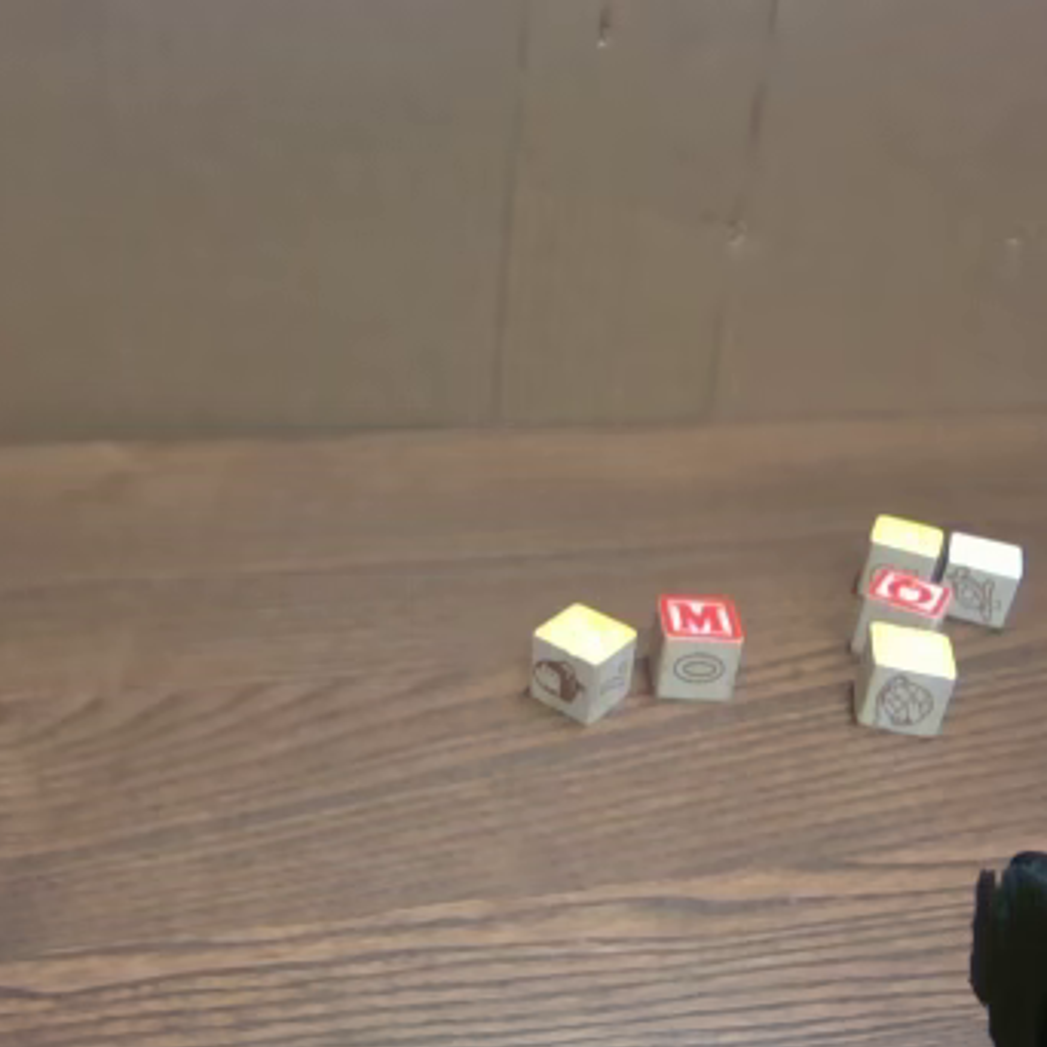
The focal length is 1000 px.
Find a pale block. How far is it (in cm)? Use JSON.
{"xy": [987, 564], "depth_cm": 44.7}
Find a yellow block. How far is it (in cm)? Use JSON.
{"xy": [586, 632], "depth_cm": 38.5}
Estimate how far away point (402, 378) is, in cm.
62.1
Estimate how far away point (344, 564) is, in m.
0.482
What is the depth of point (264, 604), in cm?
44.9
